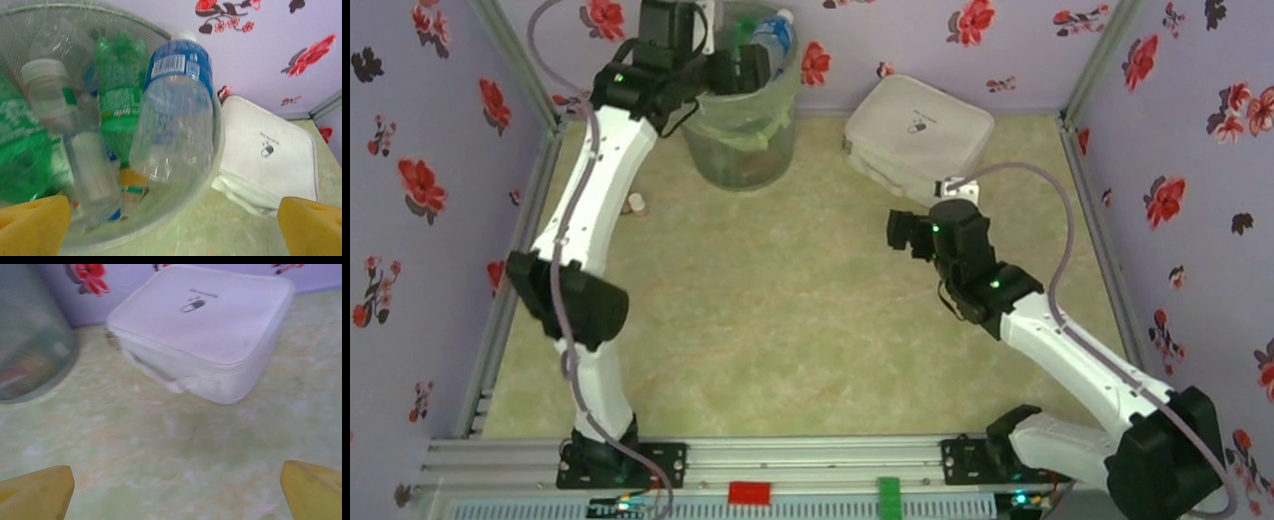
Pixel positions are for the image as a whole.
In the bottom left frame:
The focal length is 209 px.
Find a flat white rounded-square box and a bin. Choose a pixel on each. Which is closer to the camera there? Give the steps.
Flat white rounded-square box: pixel (208, 333), depth ≈ 28.5 cm
Bin: pixel (29, 355), depth ≈ 33.8 cm
Comparison: 28.5 < 33.8
Closer to the camera: flat white rounded-square box
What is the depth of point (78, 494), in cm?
28.2
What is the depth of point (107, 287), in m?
0.467
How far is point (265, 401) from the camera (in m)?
0.318
